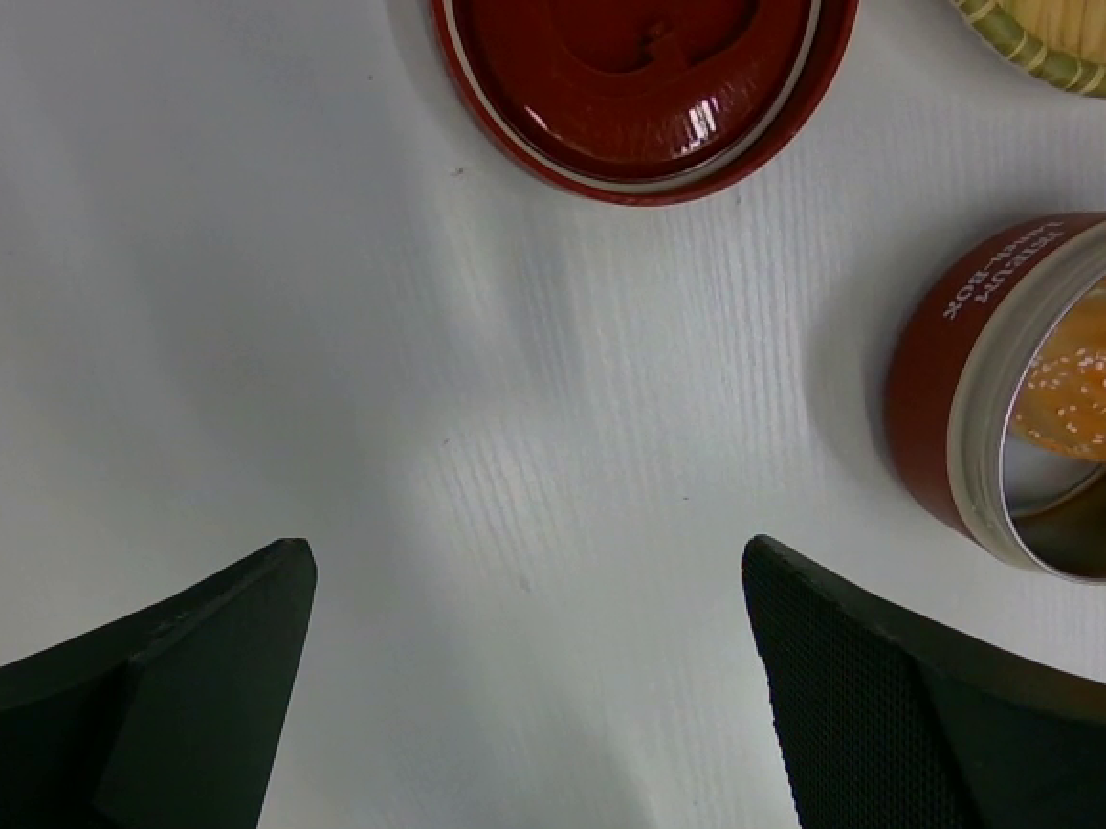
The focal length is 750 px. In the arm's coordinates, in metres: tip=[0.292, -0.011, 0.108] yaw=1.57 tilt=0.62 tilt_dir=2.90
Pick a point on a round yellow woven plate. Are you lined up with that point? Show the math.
Round yellow woven plate: pixel (1062, 39)
Spot straight below the gripper: (474, 441)
Offset right in the picture ≈ 0.172 m
Offset up in the picture ≈ 0.117 m
Picture right, in the arm's axes = (cos(yaw), sin(yaw)) = (cos(1.57), sin(1.57)) = (0.001, 1.000)
Picture up, in the arm's axes = (-sin(yaw), cos(yaw)) = (-1.000, 0.001)
Move = offset right * picture right + offset up * picture up = 0.172 * (0.001, 1.000) + 0.117 * (-1.000, 0.001) = (-0.117, 0.172) m
Target = tip + move = (0.292, -0.011) + (-0.117, 0.172) = (0.175, 0.161) m
Length of the move = sqrt((-0.117)^2 + 0.172^2) = 0.208 m
Lined up (within 0.02 m)? 0.208 >= 0.02, so no
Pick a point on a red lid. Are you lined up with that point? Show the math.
Red lid: pixel (628, 100)
Spot straight below the gripper: (474, 441)
Offset right in the picture ≈ 0.044 m
Offset up in the picture ≈ 0.099 m
Picture right, in the arm's axes = (cos(yaw), sin(yaw)) = (cos(1.57), sin(1.57)) = (0.001, 1.000)
Picture up, in the arm's axes = (-sin(yaw), cos(yaw)) = (-1.000, 0.001)
Move = offset right * picture right + offset up * picture up = 0.044 * (0.001, 1.000) + 0.099 * (-1.000, 0.001) = (-0.099, 0.044) m
Target = tip + move = (0.292, -0.011) + (-0.099, 0.044) = (0.193, 0.033) m
Length of the move = sqrt((-0.099)^2 + 0.044^2) = 0.108 m
Lined up (within 0.02 m)? 0.108 >= 0.02, so no
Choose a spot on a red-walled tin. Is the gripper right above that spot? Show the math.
Red-walled tin: pixel (973, 339)
Spot straight below the gripper: (474, 441)
Offset right in the picture ≈ 0.146 m
Offset up in the picture ≈ 0.032 m
Picture right, in the arm's axes = (cos(yaw), sin(yaw)) = (cos(1.57), sin(1.57)) = (0.001, 1.000)
Picture up, in the arm's axes = (-sin(yaw), cos(yaw)) = (-1.000, 0.001)
Move = offset right * picture right + offset up * picture up = 0.146 * (0.001, 1.000) + 0.032 * (-1.000, 0.001) = (-0.032, 0.146) m
Target = tip + move = (0.292, -0.011) + (-0.032, 0.146) = (0.260, 0.135) m
Length of the move = sqrt((-0.032)^2 + 0.146^2) = 0.149 m
Lined up (within 0.02 m)? 0.149 >= 0.02, so no
